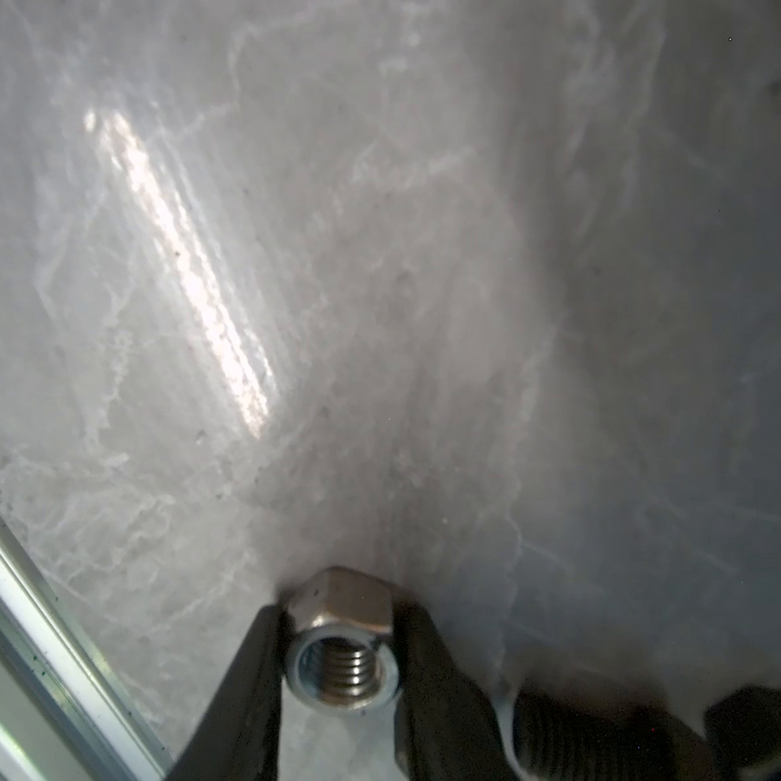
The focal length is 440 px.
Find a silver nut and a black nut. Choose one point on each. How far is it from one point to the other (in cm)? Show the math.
Silver nut: at (342, 673), depth ≈ 9.1 cm
Black nut: at (771, 739), depth ≈ 8.5 cm
Offset across the image ≈ 8.4 cm
Depth offset = 9.1 − 8.5 = 0.6 cm
Distance = √(offset across the image² + depth offset²) = √(8.4² + 0.6²) = 8.4 cm
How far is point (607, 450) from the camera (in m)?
0.081
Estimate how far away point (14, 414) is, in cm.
9.0
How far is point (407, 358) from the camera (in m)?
0.079
